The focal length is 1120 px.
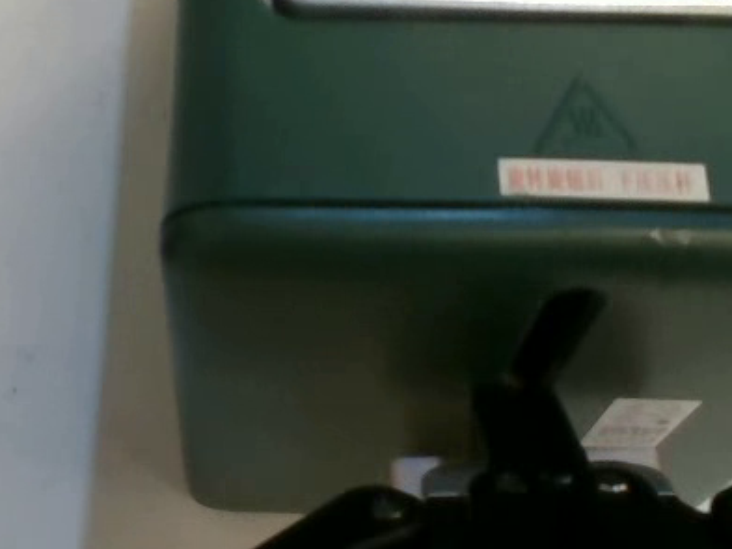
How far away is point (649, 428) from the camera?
230 millimetres

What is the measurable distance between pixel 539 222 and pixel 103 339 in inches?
7.41

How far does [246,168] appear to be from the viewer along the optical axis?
0.16 m

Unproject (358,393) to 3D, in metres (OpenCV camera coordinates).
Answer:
(-0.001, 0.022, 0.208)

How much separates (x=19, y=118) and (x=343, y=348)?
7.96 inches

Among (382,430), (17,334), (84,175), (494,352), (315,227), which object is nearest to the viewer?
(315,227)

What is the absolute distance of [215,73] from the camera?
0.554 ft

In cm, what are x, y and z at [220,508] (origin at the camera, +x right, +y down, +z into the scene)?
(-3.7, 6.0, 28.6)

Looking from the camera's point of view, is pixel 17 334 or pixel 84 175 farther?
pixel 84 175

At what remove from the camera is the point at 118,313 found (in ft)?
1.06

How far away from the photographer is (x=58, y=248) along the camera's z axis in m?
0.33

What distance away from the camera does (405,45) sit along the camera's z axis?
0.565 feet

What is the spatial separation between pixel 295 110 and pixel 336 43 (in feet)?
0.04

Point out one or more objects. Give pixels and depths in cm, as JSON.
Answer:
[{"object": "toaster", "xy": [462, 144], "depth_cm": 16.6}]

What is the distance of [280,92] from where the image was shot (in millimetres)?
168

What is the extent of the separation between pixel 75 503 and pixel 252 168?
0.548 ft

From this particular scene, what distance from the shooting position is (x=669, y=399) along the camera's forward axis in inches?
8.40

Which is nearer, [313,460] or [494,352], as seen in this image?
[494,352]
